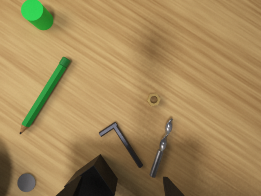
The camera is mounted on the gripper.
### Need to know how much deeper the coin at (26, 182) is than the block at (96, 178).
The offset in depth of the coin at (26, 182) relative to the block at (96, 178) is 3.1 cm.

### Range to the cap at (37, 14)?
From the look of it, the cap at (37, 14) is 16.5 cm from the camera.

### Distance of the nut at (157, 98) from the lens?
The depth of the nut at (157, 98) is 17.6 cm.

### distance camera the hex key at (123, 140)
In this image, the depth of the hex key at (123, 140) is roughly 17.6 cm.

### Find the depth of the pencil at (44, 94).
From where the picture was taken, the pencil at (44, 94) is about 17.5 cm away.

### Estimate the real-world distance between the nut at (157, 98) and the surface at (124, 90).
A string stretched from the nut at (157, 98) to the surface at (124, 90) would measure 3.8 cm.

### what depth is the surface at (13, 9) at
The range from the camera to the surface at (13, 9) is 18.8 cm.

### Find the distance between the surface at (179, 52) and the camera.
From where the picture was taken, the surface at (179, 52) is about 18.5 cm away.

